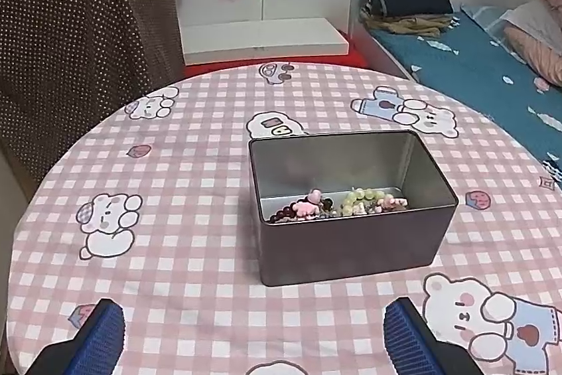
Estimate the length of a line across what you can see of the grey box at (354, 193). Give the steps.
True span ≈ 11.5 cm
Endpoints: (350, 133), (361, 275)
Span in the image = sqrt((361 - 350)^2 + (275 - 133)^2) = 142 px
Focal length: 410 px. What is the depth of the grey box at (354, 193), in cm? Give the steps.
Distance from the camera = focal length * true span / span in the image = 410 * 11.5 / 142 = 33.2 cm
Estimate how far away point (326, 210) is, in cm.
35.5
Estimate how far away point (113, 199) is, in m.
0.38
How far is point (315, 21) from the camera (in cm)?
159.2
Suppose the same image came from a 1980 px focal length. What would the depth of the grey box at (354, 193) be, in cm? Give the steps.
Distance from the camera = focal length * true span / span in the image = 1980 * 11.5 / 142 = 160.4 cm
